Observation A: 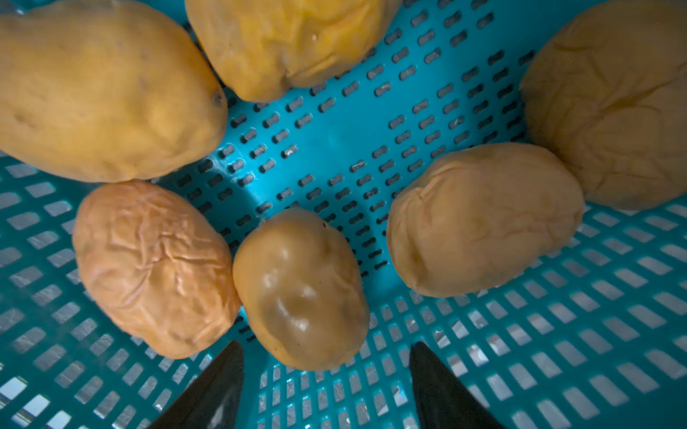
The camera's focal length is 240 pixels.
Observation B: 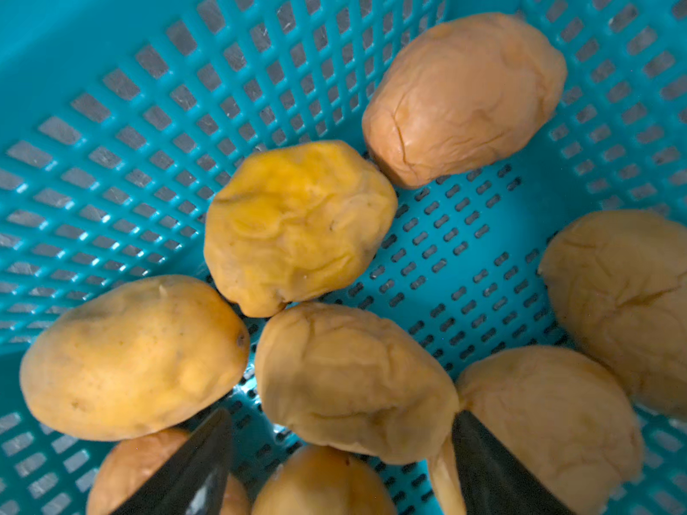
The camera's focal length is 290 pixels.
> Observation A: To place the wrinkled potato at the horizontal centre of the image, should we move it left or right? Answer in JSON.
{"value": "right"}
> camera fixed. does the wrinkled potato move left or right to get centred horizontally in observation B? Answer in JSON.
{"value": "right"}
